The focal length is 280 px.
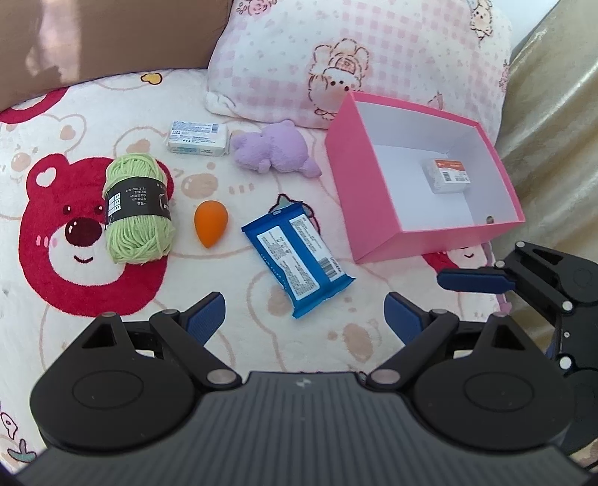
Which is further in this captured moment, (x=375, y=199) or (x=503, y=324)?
(x=375, y=199)

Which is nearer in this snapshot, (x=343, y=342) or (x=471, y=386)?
(x=471, y=386)

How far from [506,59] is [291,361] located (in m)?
0.72

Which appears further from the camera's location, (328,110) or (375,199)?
(328,110)

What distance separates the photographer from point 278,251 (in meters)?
0.32

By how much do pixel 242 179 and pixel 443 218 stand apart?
1.106 feet

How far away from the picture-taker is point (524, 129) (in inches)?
22.92

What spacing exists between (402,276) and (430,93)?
34.2cm

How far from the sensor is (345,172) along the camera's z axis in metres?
0.37

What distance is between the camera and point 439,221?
43.8cm

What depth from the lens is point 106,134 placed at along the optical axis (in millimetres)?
320

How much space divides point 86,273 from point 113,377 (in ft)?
0.93

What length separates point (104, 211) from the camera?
285 mm

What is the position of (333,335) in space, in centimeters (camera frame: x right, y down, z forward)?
(3.8, 12.2, 31.3)

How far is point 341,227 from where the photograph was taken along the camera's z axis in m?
0.38

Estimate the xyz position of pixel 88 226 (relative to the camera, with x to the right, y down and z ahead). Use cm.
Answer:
(-26.3, -0.6, 27.1)

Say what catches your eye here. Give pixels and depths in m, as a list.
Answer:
- orange egg-shaped sponge [210, 223]: 0.303 m
- pink checked pillow [359, 56]: 0.375 m
- small white pack [198, 138]: 0.346 m
- blue packet [297, 251]: 0.327 m
- green yarn skein [138, 214]: 0.241 m
- open pink box [378, 221]: 0.300 m

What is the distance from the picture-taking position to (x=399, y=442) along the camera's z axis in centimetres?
4.0
